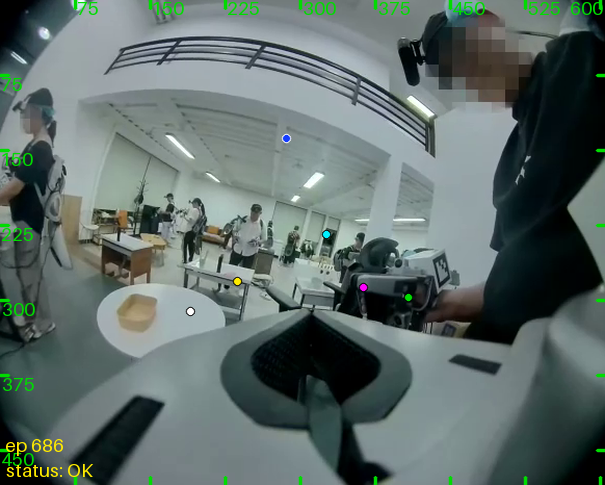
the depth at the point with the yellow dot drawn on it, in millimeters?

Approx. 1496 millimetres

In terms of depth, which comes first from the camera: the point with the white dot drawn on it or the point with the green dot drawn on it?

The point with the green dot drawn on it

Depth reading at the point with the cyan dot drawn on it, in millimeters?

Approx. 4693 millimetres

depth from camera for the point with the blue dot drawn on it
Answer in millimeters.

Approx. 2362 millimetres

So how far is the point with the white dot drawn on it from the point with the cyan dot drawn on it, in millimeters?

Approx. 4336 millimetres

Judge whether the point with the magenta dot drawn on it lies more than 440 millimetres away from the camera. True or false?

False

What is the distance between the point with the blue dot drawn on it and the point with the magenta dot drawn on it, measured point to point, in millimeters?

Approx. 2848 millimetres

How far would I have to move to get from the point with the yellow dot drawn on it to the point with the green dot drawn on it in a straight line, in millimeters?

Approx. 1560 millimetres

